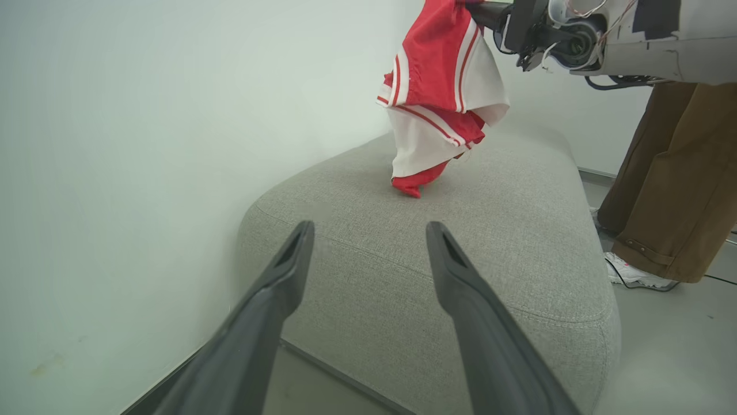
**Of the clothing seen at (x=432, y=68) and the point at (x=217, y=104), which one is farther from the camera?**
point at (x=217, y=104)

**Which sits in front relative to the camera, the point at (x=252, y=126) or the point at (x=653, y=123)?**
point at (x=252, y=126)

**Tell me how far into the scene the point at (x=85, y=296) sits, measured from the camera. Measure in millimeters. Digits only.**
321

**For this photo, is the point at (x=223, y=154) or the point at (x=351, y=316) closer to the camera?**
point at (x=351, y=316)

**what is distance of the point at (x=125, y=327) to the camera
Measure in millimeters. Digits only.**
374

